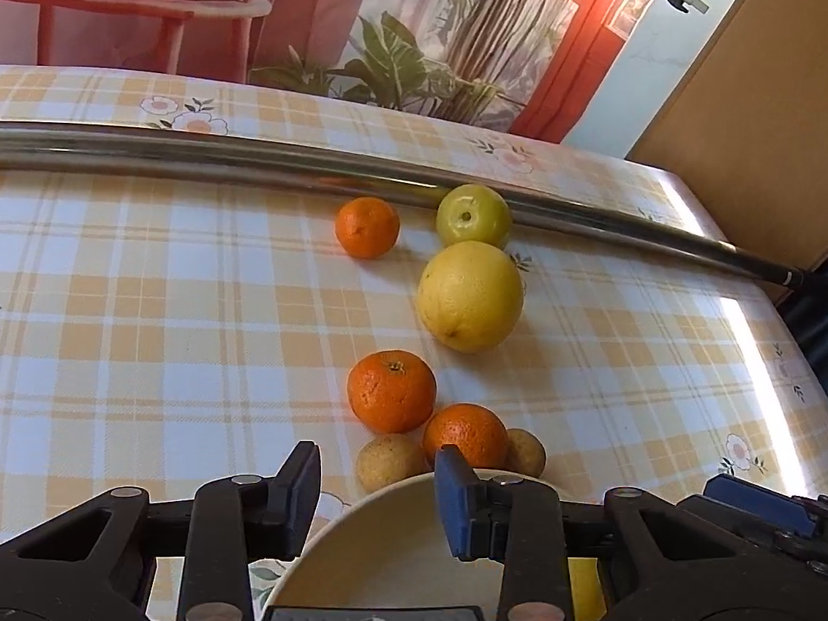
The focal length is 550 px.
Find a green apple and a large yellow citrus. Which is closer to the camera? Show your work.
Green apple: at (472, 215), depth ≈ 31.6 cm
Large yellow citrus: at (469, 295), depth ≈ 26.0 cm
Comparison: 26.0 < 31.6
Closer: large yellow citrus
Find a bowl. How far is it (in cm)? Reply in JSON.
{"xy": [377, 555], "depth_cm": 20.0}
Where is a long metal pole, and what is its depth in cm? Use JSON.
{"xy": [238, 153], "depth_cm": 29.9}
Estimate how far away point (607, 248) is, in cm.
42.0
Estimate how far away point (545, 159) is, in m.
0.486
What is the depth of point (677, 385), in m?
0.347
